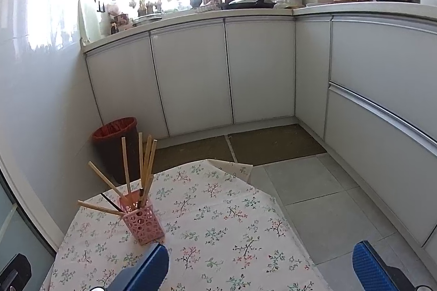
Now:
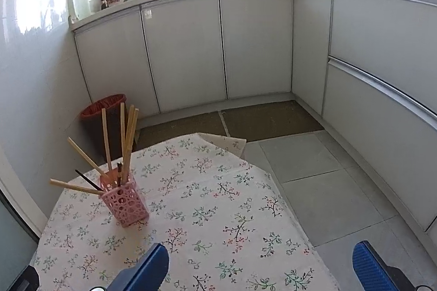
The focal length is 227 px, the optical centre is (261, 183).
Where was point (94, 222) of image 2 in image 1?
[112, 240]
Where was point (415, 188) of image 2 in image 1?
[411, 206]
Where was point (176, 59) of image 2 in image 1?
[185, 85]
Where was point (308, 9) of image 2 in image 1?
[309, 35]
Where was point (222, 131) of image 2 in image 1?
[229, 155]
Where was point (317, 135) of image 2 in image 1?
[320, 158]
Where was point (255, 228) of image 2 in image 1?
[261, 247]
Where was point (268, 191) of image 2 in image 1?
[273, 213]
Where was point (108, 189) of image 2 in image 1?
[127, 211]
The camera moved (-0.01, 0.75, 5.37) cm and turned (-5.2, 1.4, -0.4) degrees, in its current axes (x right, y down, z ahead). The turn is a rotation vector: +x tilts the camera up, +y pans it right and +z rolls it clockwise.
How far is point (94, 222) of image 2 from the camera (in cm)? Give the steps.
In image 1: (112, 240)
Lens distortion: too large to triangulate
Depth ≈ 41.4 cm
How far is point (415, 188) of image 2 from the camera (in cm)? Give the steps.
In image 1: (411, 206)
Lens distortion: too large to triangulate
Depth ≈ 59.6 cm
